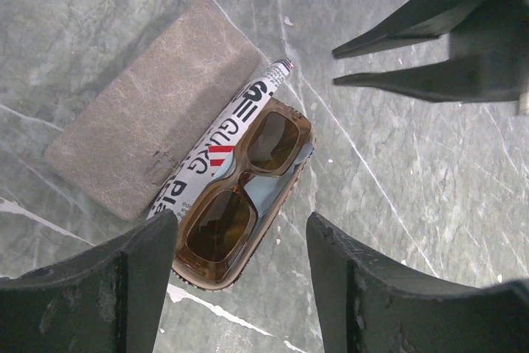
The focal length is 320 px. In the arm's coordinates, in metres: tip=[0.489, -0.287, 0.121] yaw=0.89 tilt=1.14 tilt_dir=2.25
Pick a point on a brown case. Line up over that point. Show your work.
Brown case: at (117, 152)
Going straight down, the gripper lands at: (199, 225)
Offset right in the picture: about -0.056 m
Offset up in the picture: about 0.042 m
Picture right, in the arm's axes = (cos(yaw), sin(yaw)) = (cos(0.89), sin(0.89)) = (0.629, 0.777)
Picture up, in the arm's axes = (-sin(yaw), cos(yaw)) = (-0.777, 0.629)
Move = offset right * picture right + offset up * picture up = -0.056 * (0.629, 0.777) + 0.042 * (-0.777, 0.629) = (-0.068, -0.017) m
Target = tip + move = (0.489, -0.287) + (-0.068, -0.017) = (0.421, -0.304) m
Distance to move = sqrt((-0.068)^2 + (-0.017)^2) = 0.070 m
Lined up to begin with (within 0.02 m)? 0.070 >= 0.02, so no
